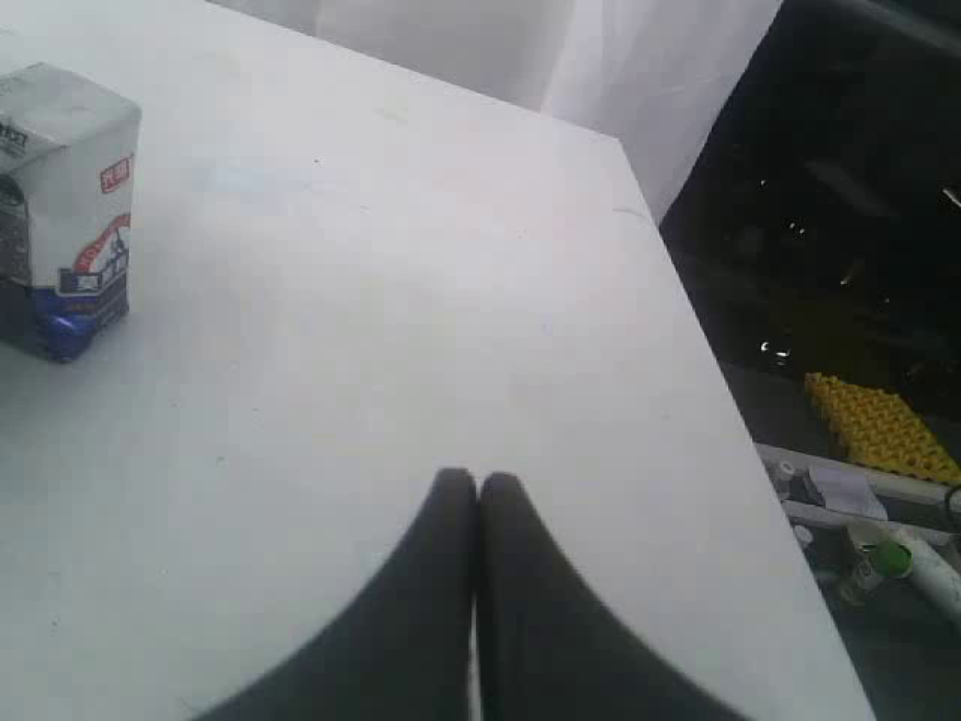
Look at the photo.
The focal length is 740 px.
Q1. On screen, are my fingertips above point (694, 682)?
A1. yes

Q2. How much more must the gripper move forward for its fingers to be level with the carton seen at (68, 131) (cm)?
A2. 16.7 cm

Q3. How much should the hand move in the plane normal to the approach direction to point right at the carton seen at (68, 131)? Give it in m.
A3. left: 0.140 m, up: 0.046 m

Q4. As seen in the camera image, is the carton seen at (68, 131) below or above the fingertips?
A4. above

